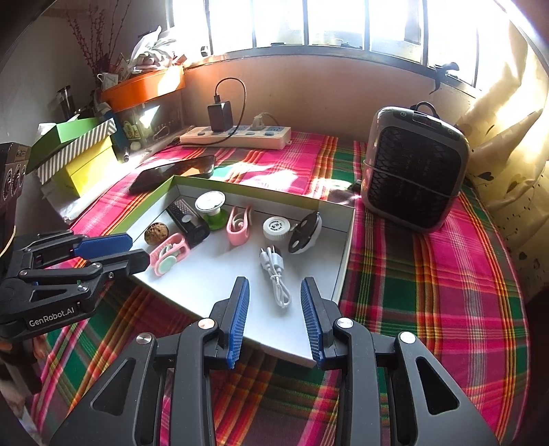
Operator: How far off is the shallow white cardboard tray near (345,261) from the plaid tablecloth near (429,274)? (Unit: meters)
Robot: I get 0.109 m.
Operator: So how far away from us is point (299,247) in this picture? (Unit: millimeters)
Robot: 183 mm.
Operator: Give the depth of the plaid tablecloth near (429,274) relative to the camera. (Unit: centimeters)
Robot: Looks like 17.2 cm.
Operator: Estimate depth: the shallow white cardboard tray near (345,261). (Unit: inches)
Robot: It's about 6.2 in away.
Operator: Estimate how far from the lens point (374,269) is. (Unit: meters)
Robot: Its depth is about 0.187 m.
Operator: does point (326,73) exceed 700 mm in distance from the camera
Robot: no
